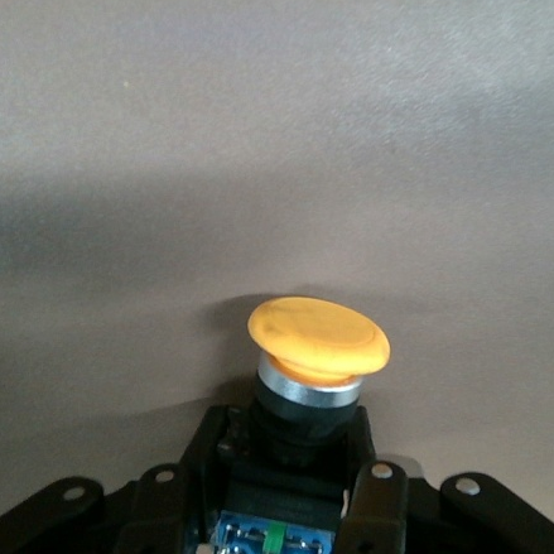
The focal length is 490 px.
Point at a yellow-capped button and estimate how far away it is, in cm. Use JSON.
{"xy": [322, 342], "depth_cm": 12.8}
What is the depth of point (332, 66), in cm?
14.4
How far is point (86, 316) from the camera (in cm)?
15.0
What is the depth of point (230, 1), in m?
0.137
